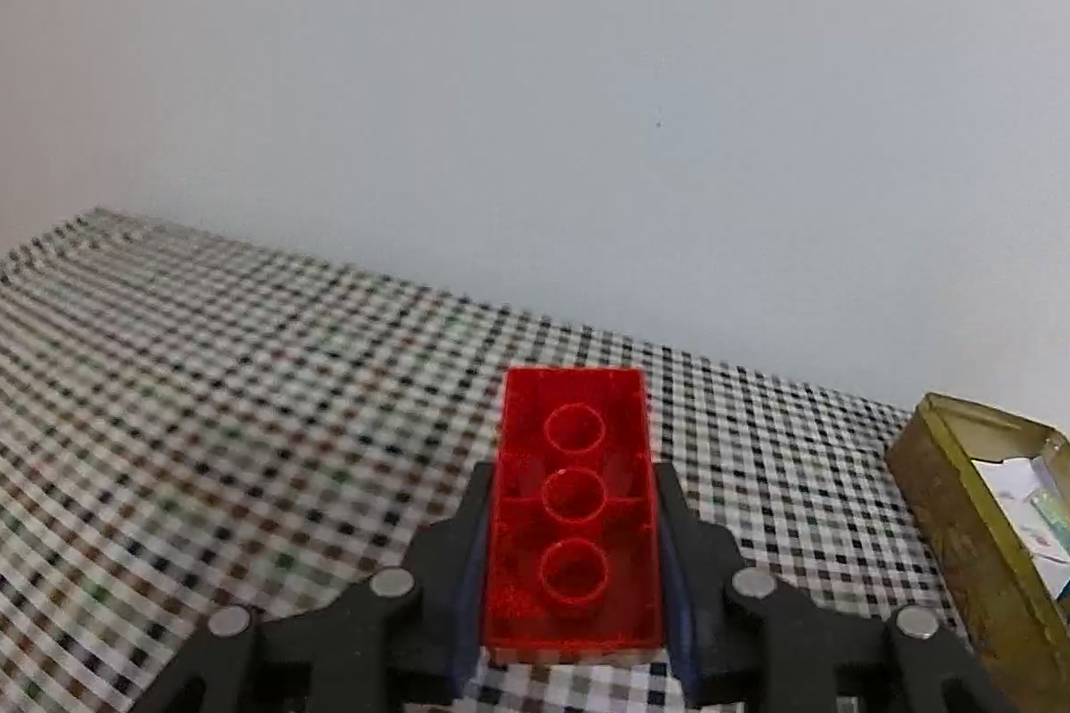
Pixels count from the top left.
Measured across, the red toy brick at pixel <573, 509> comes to 33 millimetres.
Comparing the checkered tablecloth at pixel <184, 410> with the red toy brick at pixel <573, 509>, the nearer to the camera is the red toy brick.
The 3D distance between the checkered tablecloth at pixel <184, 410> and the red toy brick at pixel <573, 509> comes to 209 millimetres.
